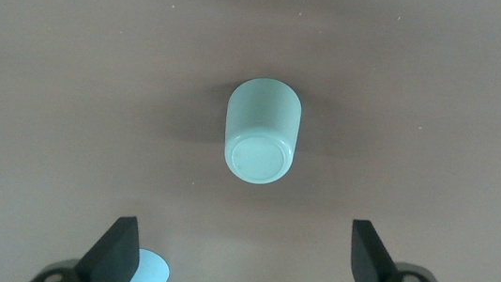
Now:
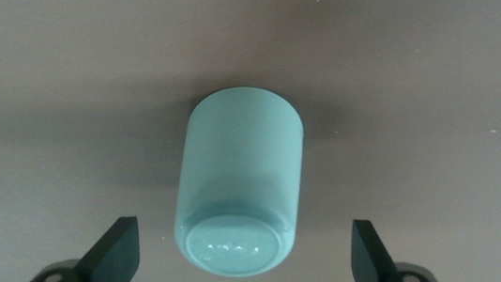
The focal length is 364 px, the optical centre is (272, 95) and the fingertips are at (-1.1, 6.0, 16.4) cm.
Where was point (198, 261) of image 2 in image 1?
[235, 168]
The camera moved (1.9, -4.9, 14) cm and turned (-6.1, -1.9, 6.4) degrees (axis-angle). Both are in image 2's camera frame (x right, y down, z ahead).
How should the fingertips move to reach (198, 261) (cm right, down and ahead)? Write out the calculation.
In image 1: (235, 168)
Lens distortion: small
Corrected for the turn = (235, 168) rotated by (6.1, 1.9, -6.4) degrees = (254, 131)
Shift in y = 131 - 261 = -130 px
Pixels from centre = 131 - 95 = 36 px
Depth = (focal length * move down - pixels from centre * move ahead) / shift = (364 * (-4.9) - 36 * 14) / (-130) = (-1783.6 - 504) / (-130) = -2287.6 / (-130) = 17.6 cm
Right of the camera = (x - centre x) * depth / focal length = (198 - 272) * 17.6 / 364 = -3.6 cm
Down from the camera = (y - centre y) * depth / focal length = (261 - 95) * 17.6 / 364 = 8.0 cm
From the fingertips = (right, down, depth) - fingertips = (-3.6, 8.0, 17.6) - (-1.1, 6.0, 16.4) = (-2.5, 2.0, 1.2) cm
Would the fingertips close on that exact spot? no
